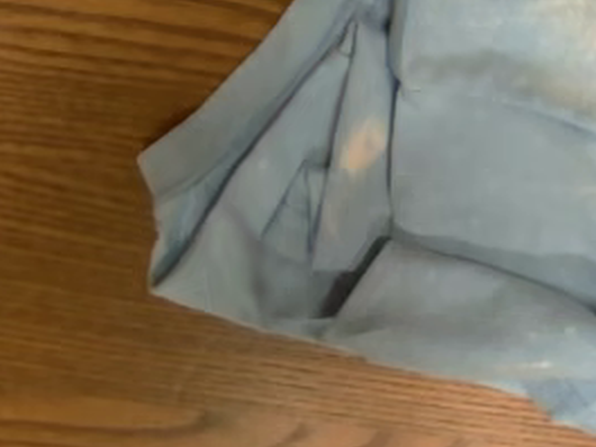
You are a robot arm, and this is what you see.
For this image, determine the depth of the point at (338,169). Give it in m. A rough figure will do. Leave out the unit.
0.26
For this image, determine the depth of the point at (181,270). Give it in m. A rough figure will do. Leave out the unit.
0.28
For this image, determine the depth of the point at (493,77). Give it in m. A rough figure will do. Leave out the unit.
0.24
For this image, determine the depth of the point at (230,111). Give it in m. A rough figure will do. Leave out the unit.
0.26
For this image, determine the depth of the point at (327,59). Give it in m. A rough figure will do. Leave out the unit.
0.25
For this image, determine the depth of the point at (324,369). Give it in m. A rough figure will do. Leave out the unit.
0.28
